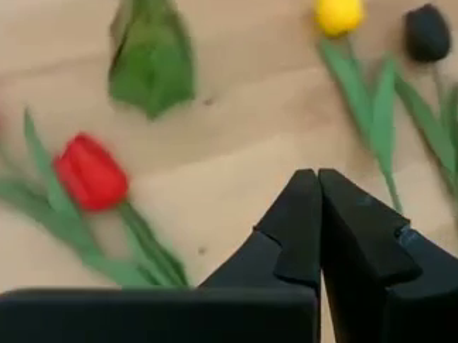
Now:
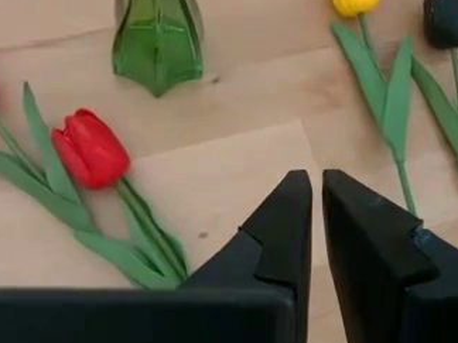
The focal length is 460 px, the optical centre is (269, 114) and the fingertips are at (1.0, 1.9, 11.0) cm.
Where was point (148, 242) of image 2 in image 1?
[149, 259]
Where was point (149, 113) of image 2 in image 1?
[145, 136]
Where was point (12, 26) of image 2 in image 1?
[10, 54]
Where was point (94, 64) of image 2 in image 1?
[90, 89]
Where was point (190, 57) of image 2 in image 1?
[183, 81]
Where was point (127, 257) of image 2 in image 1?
[130, 275]
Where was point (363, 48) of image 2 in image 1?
[349, 65]
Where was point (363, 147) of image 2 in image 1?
[352, 160]
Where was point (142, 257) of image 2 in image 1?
[144, 274]
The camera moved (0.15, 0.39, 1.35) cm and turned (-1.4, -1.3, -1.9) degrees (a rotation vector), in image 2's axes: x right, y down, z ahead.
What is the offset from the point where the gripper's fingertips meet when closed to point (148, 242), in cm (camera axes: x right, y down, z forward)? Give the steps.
Match in image 1: (149, 259)
Lens distortion: small
Corrected for the turn = (149, 259) rotated by (1.4, 1.3, 1.9) degrees = (156, 242)
Shift in x = 156 - 148 = 8 px, too small to triangulate
Estimated depth: about 26.1 cm
Right of the camera = (x - centre x) * depth / focal length = (148 - 269) * 26.1 / 460 = -6.9 cm
Down from the camera = (y - centre y) * depth / focal length = (242 - 114) * 26.1 / 460 = 7.3 cm
From the fingertips = (right, down, depth) - fingertips = (-6.9, 7.3, 26.1) - (1.0, 1.9, 11.0) = (-7.9, 5.4, 15.1) cm
Between the fingers? no
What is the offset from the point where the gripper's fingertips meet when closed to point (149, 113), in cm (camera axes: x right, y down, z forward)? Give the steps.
Match in image 1: (145, 136)
Lens distortion: small
Corrected for the turn = (145, 136) rotated by (1.4, 1.3, 1.9) degrees = (156, 121)
Shift in y = 121 - 113 = 8 px, too small to triangulate
Estimated depth: about 29.2 cm
Right of the camera = (x - centre x) * depth / focal length = (149 - 269) * 29.2 / 460 = -7.6 cm
Down from the camera = (y - centre y) * depth / focal length = (113 - 114) * 29.2 / 460 = -0.1 cm
From the fingertips = (right, down, depth) - fingertips = (-7.6, -0.1, 29.2) - (1.0, 1.9, 11.0) = (-8.6, -2.0, 18.2) cm
Between the fingers? no
